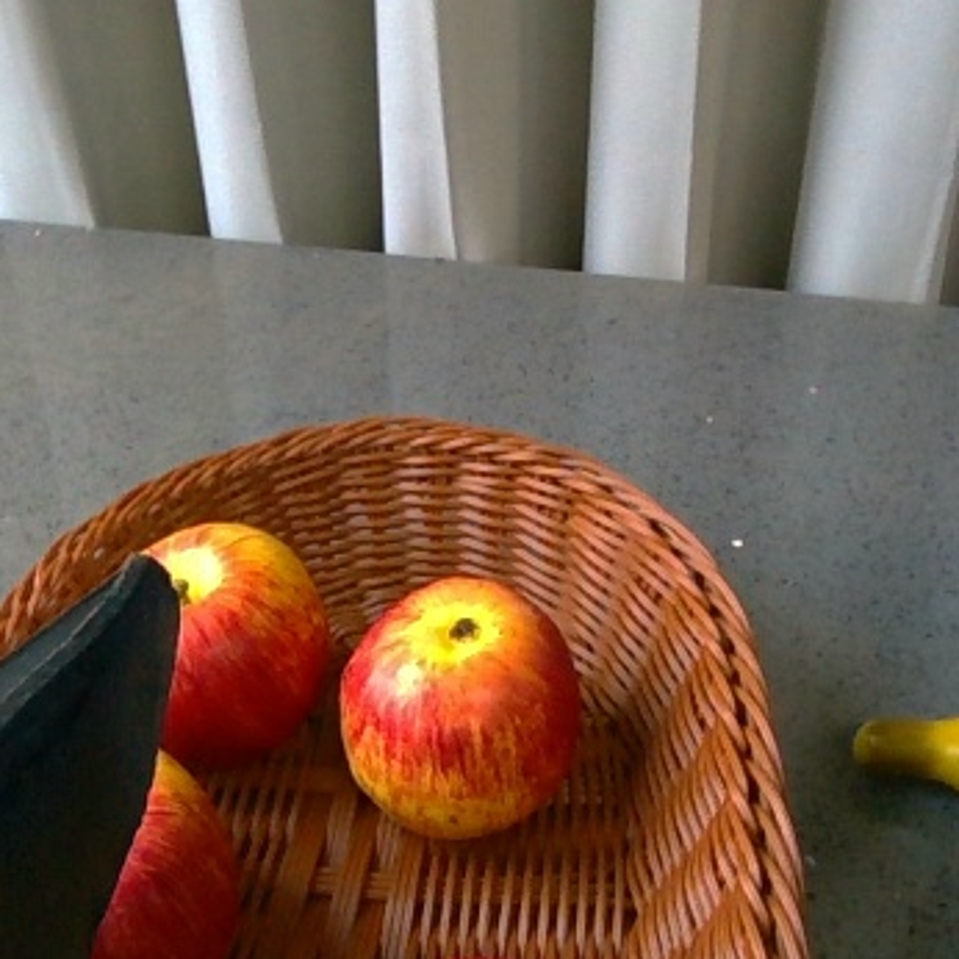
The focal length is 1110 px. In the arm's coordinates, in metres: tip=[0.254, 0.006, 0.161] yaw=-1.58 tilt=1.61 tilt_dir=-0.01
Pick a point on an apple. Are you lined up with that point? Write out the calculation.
Apple: pixel (464, 702)
Where the gripper would land if lowered vertically: below the image
Offset right in the image ≈ -0.017 m
Offset up in the image ≈ 0.135 m
Image right, in the arm's axes = (cos(yaw), sin(yaw)) = (cos(-1.58), sin(-1.58)) = (-0.009, -1.000)
Image up, in the arm's axes = (-sin(yaw), cos(yaw)) = (1.000, -0.009)
Move = offset right × image right + offset up × image up = -0.017 × (-0.009, -1.000) + 0.135 × (1.000, -0.009) = (0.135, 0.016) m
Target = tip + move = (0.254, 0.006) + (0.135, 0.016) = (0.389, 0.022) m
Distance to move = √(0.135² + 0.016²) = 0.136 m
Lined up (within 0.02 m)? 0.136 ≥ 0.02, so no
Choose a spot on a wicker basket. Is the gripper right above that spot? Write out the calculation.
Wicker basket: pixel (655, 888)
Where the gripper would land if lowered vertically: below the image
Offset right in the image ≈ 0.036 m
Offset up in the image ≈ 0.117 m
Image right, in the arm's axes = (cos(yaw), sin(yaw)) = (cos(-1.58), sin(-1.58)) = (-0.009, -1.000)
Image up, in the arm's axes = (-sin(yaw), cos(yaw)) = (1.000, -0.009)
Move = offset right × image right + offset up × image up = 0.036 × (-0.009, -1.000) + 0.117 × (1.000, -0.009) = (0.117, -0.037) m
Target = tip + move = (0.254, 0.006) + (0.117, -0.037) = (0.371, -0.031) m
Distance to move = √(0.117² + (-0.037)²) = 0.123 m
Lined up (within 0.02 m)? 0.123 ≥ 0.02, so no
